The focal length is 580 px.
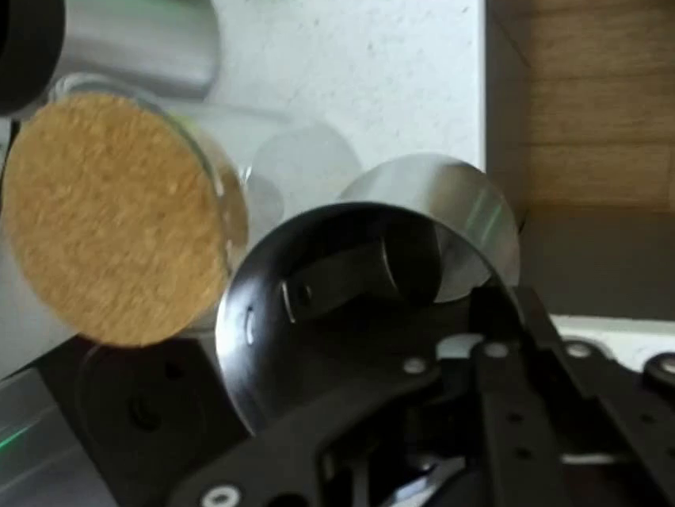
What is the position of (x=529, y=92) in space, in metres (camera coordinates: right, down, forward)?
(0.409, -0.343, 1.209)

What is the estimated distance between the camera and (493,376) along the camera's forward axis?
114 mm

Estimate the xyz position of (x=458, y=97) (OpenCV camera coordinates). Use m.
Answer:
(0.085, -0.109, 0.402)

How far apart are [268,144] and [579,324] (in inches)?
10.64

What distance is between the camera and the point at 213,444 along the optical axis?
1.622 feet

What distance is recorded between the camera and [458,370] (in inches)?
4.94

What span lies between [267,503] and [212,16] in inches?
17.28

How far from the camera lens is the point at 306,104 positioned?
1.464 feet

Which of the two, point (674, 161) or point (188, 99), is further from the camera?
point (674, 161)

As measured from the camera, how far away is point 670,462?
3.18 inches

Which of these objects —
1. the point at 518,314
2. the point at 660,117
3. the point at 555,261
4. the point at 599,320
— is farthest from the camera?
the point at 660,117

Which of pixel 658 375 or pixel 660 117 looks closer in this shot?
pixel 658 375

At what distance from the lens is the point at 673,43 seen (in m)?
1.095

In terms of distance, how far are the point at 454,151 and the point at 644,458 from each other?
1.134 ft

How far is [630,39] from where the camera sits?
1123mm

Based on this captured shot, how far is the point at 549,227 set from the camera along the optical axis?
996 mm

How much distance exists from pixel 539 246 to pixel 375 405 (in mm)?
730
